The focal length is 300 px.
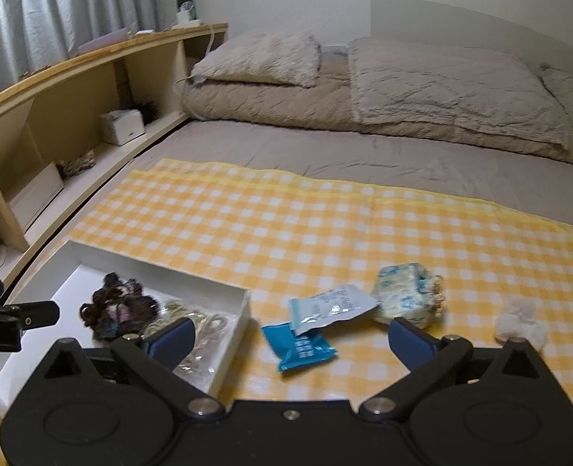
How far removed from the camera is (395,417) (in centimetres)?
5.0

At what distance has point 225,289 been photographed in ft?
1.078

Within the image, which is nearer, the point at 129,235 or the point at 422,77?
the point at 129,235

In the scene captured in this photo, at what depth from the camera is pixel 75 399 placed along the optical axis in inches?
1.85

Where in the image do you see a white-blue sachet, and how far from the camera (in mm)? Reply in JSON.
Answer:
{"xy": [332, 304], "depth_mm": 321}

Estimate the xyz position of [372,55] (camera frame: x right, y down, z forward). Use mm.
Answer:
(261, -554, 785)

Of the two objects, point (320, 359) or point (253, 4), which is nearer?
point (320, 359)

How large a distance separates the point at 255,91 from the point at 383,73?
1.231 feet

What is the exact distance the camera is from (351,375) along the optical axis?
0.278 meters

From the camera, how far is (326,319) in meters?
0.307

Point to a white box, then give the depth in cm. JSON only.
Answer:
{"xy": [229, 352], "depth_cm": 28.2}

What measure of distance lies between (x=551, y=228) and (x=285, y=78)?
77.6 centimetres

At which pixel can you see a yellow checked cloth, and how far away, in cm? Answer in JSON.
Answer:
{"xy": [308, 228], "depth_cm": 47.3}

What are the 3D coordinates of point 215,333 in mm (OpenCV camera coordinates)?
(-78, 109, 308)

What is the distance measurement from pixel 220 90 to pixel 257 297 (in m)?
0.703

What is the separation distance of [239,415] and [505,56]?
122.6 cm

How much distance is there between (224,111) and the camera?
83.6 centimetres

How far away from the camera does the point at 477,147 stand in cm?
68.4

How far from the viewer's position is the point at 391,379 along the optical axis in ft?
0.881

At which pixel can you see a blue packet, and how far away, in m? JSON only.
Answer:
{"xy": [302, 347], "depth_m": 0.295}
